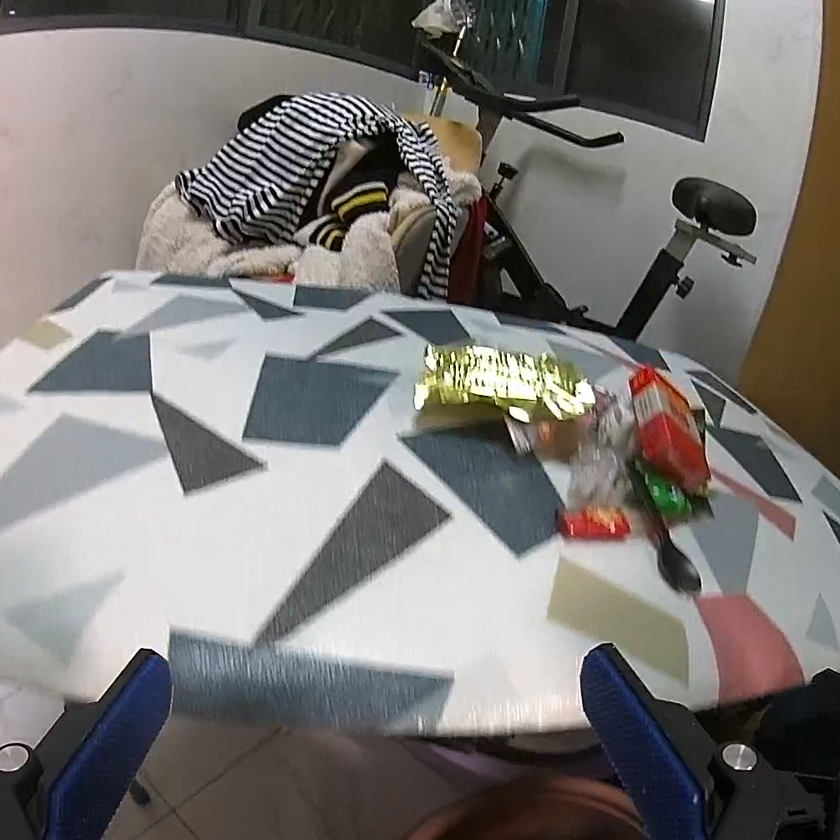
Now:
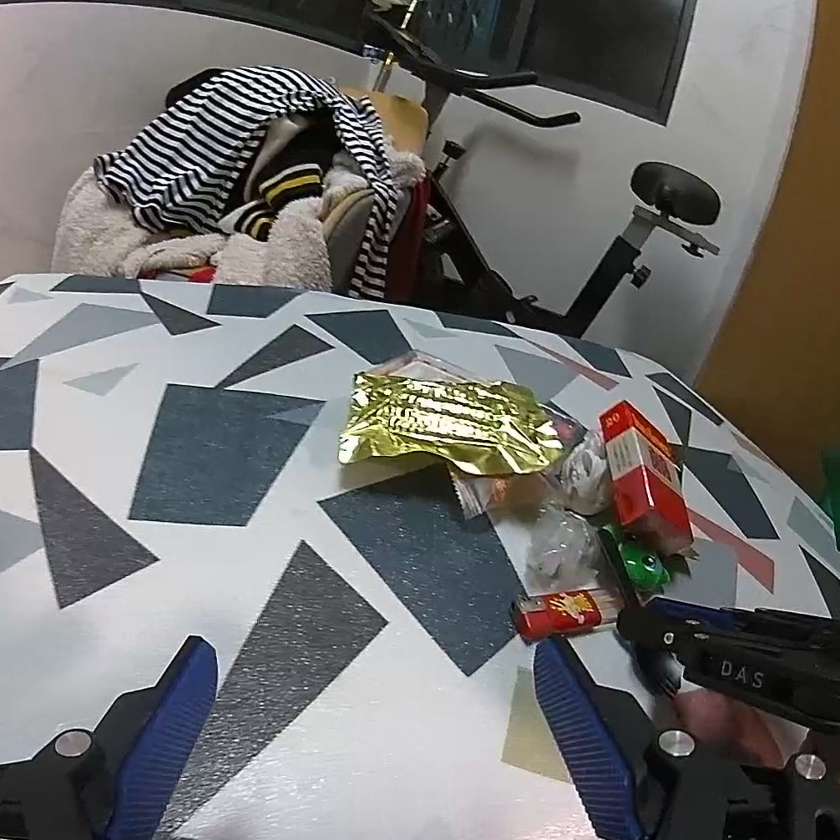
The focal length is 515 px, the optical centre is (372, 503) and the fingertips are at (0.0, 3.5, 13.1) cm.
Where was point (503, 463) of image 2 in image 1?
[547, 411]
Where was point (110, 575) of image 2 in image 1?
[227, 474]
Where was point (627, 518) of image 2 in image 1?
[650, 453]
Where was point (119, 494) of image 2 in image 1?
[232, 423]
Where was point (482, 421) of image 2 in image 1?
[530, 380]
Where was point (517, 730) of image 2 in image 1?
[559, 600]
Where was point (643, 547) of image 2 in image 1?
[665, 479]
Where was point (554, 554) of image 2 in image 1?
[590, 477]
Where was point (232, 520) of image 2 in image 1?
[327, 444]
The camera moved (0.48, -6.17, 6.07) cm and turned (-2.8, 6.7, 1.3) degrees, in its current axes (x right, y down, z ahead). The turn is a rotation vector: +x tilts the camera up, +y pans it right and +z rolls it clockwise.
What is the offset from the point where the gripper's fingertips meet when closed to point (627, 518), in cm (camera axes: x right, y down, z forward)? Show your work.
Match in image 1: (650, 453)
Lens distortion: too large to triangulate
Depth by eye ≈ 26.7 cm
Right of the camera ≈ 14.5 cm
Down from the camera ≈ 0.8 cm
Offset = (right, down, depth) - fingertips = (14.5, 0.8, 26.7) - (0.0, 3.5, 13.1) = (14.5, -2.7, 13.6) cm
Between the fingers? no
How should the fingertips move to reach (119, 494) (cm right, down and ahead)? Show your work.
Match in image 1: (232, 423)
Lens distortion: noticeable, but triangulation still works here
Without the rotation = (232, 423) rotated by (2.8, -6.7, -1.3) degrees = (161, 397)
Disparity in y = 397 - 494 = -97 px
Pixels from centre = 397 - 503 = -106 px
Depth = (focal length × move down - pixels from centre × move ahead) / disparity = (515 × (-6.17) - (-106) × 6.07) / (-97) = (-3177.55 - (-643.42)) / (-97) = -2534.13 / (-97) = 26.1 cm
Right of the camera ≈ -13.9 cm
Down from the camera ≈ -0.5 cm
Offset = (right, down, depth) - fingertips = (-13.9, -0.5, 26.1) - (0.0, 3.5, 13.1) = (-13.9, -4.0, 13.0) cm
Between the fingers? no
